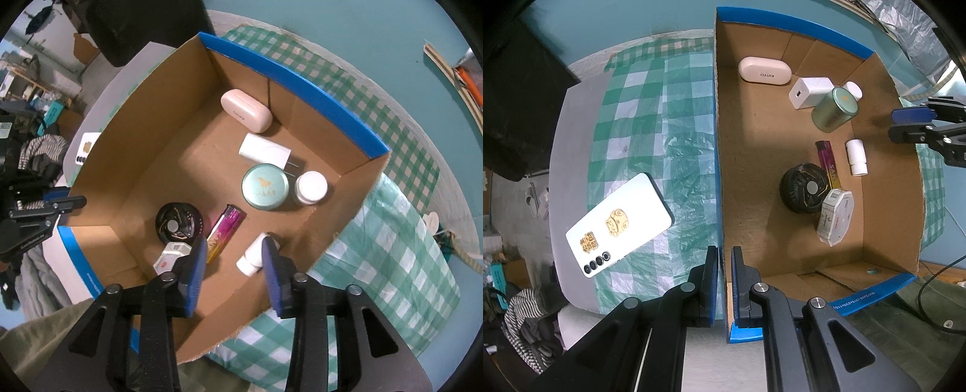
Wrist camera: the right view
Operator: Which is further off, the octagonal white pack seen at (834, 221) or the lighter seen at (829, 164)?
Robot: lighter
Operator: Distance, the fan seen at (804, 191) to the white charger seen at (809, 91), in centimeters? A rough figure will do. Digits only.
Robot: 12
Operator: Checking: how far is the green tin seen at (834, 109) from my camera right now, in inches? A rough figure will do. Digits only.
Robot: 7
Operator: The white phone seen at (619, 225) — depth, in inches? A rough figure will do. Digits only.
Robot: 8
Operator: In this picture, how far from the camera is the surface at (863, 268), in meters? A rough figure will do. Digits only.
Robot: 0.19
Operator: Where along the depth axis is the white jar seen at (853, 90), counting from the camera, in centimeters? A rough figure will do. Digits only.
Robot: 17
